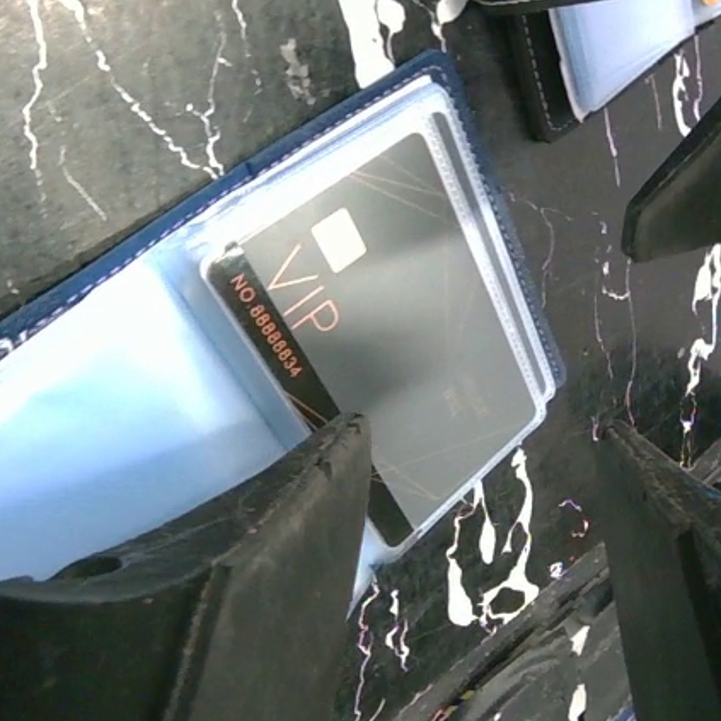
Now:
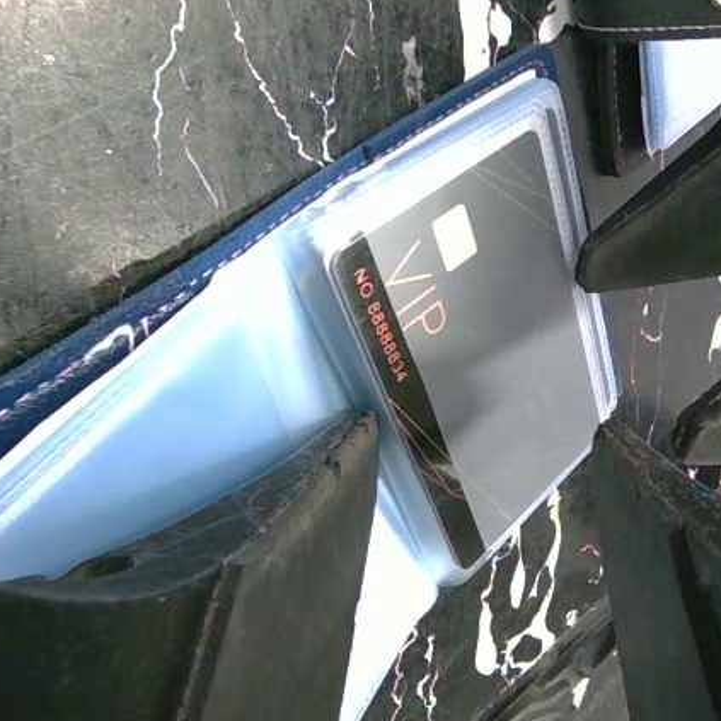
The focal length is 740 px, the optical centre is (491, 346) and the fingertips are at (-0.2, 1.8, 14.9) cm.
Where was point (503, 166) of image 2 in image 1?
[386, 169]
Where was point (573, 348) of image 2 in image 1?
[491, 333]
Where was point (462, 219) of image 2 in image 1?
[345, 222]
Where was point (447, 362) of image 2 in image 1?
[343, 355]
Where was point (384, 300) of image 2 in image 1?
[267, 303]
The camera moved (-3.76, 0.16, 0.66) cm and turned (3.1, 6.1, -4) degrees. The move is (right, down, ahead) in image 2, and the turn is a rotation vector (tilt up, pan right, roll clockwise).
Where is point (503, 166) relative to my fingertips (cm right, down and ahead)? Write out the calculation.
Same point in image 1: (386, 169)
Lens distortion: small
Corrected for the turn = (386, 169) rotated by (-3.1, -6.1, 4) degrees = (317, 198)
Disparity in x = 317 − 503 = -186 px
Pixels from centre = 317 − 491 = -174 px
Depth = (focal length × move right − pixels from centre × move ahead) ÷ disparity = (740 × (-3.76) − (-174) × 0.66) ÷ (-186) = (-2782.4 − (-114.84)) ÷ (-186) = -2667.56 ÷ (-186) = 14.3 cm
Right of the camera = (x − centre x) × depth ÷ focal length = (503 − 491) × 14.3 ÷ 740 = 0.2 cm
Down from the camera = (y − centre y) × depth ÷ focal length = (166 − 346) × 14.3 ÷ 740 = -3.5 cm
From the fingertips = (right, down, depth) − fingertips = (0.2, -3.5, 14.3) − (-0.2, 1.8, 14.9) = (0.4, -5.3, -0.6) cm
Is that point where the fingertips would close? no
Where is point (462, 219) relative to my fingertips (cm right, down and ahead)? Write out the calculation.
Same point in image 1: (345, 222)
Lens distortion: small
Corrected for the turn = (345, 222) rotated by (-3.1, -6.1, 4) degrees = (271, 247)
Disparity in x = 271 − 462 = -191 px
Pixels from centre = 271 − 491 = -220 px
Depth = (focal length × move right − pixels from centre × move ahead) ÷ disparity = (740 × (-3.76) − (-220) × 0.66) ÷ (-191) = (-2782.4 − (-145.2)) ÷ (-191) = -2637.2 ÷ (-191) = 13.8 cm
Right of the camera = (x − centre x) × depth ÷ focal length = (462 − 491) × 13.8 ÷ 740 = -0.5 cm
Down from the camera = (y − centre y) × depth ÷ focal length = (219 − 346) × 13.8 ÷ 740 = -2.4 cm
From the fingertips = (right, down, depth) − fingertips = (-0.5, -2.4, 13.8) − (-0.2, 1.8, 14.9) = (-0.3, -4.2, -1.1) cm
Is that point where the fingertips would close? no
